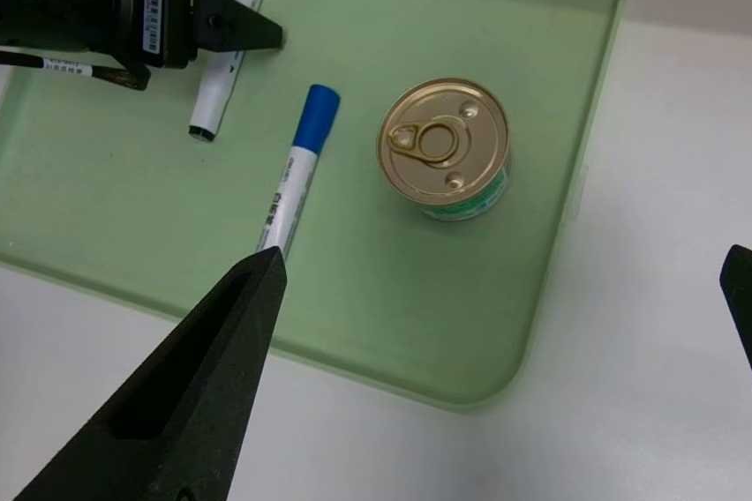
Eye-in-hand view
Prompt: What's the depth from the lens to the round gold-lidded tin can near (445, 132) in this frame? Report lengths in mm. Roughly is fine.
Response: 282 mm.

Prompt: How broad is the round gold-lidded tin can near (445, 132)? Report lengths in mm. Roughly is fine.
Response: 65 mm.

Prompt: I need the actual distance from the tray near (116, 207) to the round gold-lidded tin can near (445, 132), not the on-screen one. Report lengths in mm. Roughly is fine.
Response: 223 mm.

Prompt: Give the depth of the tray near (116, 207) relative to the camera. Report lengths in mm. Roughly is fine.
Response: 358 mm.

